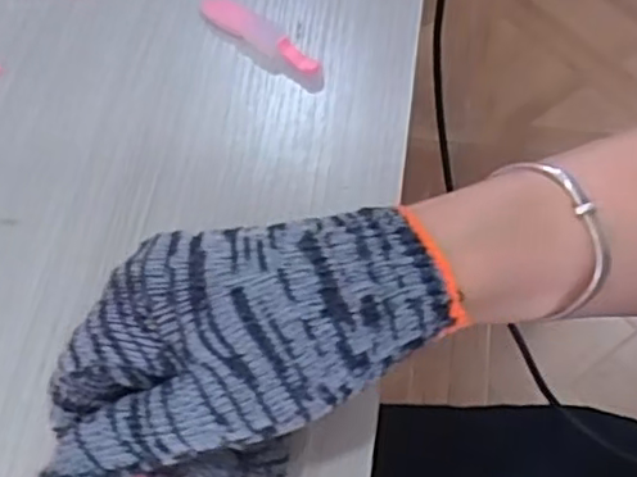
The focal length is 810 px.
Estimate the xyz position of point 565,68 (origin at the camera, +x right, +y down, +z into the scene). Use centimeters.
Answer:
(40.4, -27.8, 132.9)

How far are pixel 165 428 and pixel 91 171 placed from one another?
0.158m

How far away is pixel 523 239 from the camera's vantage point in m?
0.261

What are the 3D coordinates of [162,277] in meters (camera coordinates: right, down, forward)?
(-0.045, 0.011, 0.233)

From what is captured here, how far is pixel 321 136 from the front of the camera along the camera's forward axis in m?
0.364

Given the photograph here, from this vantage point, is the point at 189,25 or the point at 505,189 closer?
the point at 505,189

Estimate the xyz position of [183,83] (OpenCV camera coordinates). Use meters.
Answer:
(-0.063, -0.072, 0.381)

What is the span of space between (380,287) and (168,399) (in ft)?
0.226

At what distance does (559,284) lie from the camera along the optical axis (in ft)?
0.924

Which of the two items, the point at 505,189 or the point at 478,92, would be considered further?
the point at 478,92

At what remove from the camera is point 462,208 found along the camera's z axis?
10.31 inches

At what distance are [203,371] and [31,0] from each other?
0.857 feet

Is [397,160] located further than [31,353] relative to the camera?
Yes

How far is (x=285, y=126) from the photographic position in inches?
14.54

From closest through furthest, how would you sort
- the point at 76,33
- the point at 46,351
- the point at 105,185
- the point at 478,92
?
the point at 46,351 → the point at 105,185 → the point at 76,33 → the point at 478,92

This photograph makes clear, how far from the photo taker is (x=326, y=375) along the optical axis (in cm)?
22.9

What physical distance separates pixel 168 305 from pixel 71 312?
0.101 meters

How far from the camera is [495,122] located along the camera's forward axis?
129.5 cm

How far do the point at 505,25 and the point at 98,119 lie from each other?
110.0 cm

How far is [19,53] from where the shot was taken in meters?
0.389

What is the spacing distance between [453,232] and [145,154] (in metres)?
0.166

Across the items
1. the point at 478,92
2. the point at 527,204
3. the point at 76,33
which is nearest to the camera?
the point at 527,204

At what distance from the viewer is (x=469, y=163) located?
4.201 feet
